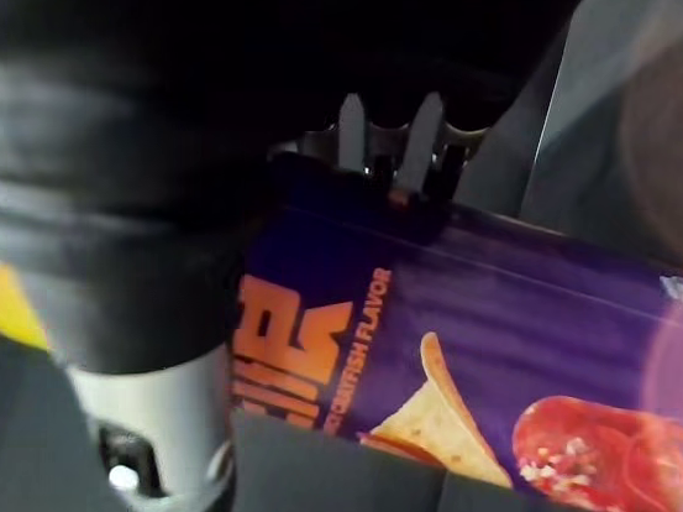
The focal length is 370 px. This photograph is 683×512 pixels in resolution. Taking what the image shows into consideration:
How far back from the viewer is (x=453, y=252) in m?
0.08

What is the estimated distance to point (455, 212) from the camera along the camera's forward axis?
3.50 inches

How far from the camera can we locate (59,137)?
3.9 cm

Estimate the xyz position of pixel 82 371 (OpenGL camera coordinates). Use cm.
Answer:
(-4.0, -1.8, -5.4)

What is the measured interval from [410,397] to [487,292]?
28mm

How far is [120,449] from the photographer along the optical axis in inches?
2.28

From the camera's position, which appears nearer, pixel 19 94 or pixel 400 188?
pixel 19 94

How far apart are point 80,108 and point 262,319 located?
51 mm

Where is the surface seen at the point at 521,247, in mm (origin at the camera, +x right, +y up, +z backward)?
(40, 2, -87)

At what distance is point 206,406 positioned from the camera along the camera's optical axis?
0.06 meters

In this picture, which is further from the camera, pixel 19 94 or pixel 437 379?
pixel 437 379

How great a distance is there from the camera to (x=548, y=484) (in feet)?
0.28

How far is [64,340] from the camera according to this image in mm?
52

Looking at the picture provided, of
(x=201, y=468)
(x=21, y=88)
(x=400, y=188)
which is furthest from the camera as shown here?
(x=400, y=188)

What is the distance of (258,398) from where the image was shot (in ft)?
0.27

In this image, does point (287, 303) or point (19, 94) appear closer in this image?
point (19, 94)

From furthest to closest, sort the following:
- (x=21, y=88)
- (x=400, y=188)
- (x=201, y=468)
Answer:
(x=400, y=188)
(x=201, y=468)
(x=21, y=88)

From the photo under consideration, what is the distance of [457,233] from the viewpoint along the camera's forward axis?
0.09 metres

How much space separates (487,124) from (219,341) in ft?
0.28

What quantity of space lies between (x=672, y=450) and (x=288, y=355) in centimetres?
8.3

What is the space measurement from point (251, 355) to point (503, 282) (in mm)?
57

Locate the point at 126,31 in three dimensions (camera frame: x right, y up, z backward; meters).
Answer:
(-0.022, 0.023, -0.038)
